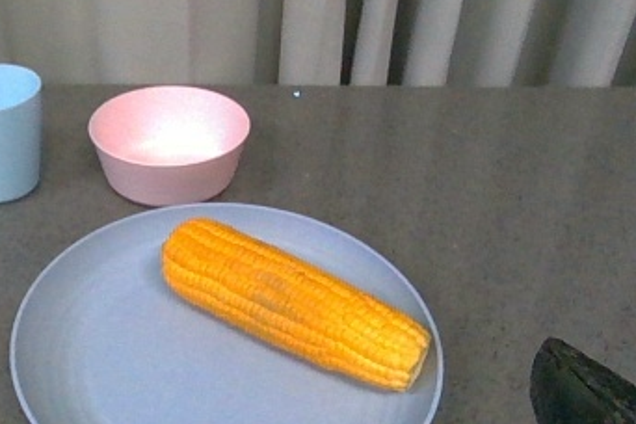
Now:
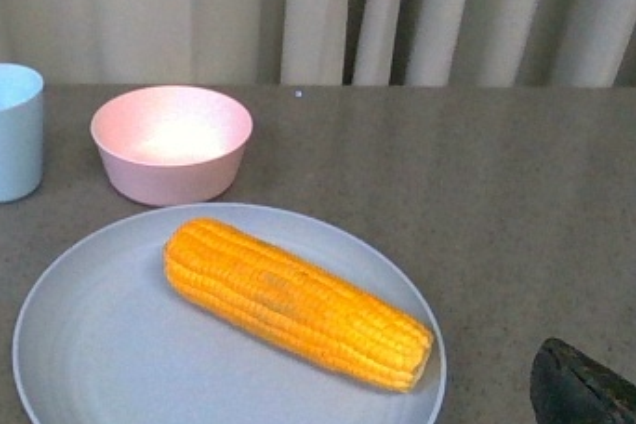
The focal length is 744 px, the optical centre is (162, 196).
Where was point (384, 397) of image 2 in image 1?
[381, 396]
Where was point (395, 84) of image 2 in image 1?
[393, 84]
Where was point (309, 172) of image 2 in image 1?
[307, 171]
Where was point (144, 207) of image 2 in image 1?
[141, 207]
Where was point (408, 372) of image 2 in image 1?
[405, 372]
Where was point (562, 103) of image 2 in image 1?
[560, 102]
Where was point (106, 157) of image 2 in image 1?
[104, 157]
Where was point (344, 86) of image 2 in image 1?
[342, 86]
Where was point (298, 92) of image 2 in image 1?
[296, 92]
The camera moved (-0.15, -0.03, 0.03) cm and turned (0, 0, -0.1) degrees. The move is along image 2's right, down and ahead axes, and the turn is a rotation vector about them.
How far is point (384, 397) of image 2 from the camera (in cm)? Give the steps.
Same point in image 1: (381, 396)
Lens distortion: small
With the camera's turn undone = (381, 396) rotated by (0, 0, 0.1) degrees = (381, 396)
Shift in x = 381 - 384 = -3 px, too small to triangulate
Depth: about 38.1 cm
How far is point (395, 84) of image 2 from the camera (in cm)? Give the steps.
Same point in image 1: (393, 84)
Lens distortion: small
With the camera's turn undone = (393, 84) rotated by (0, 0, 0.1) degrees = (393, 84)
Shift in x = 393 - 395 = -2 px, too small to triangulate
Depth: about 73.4 cm
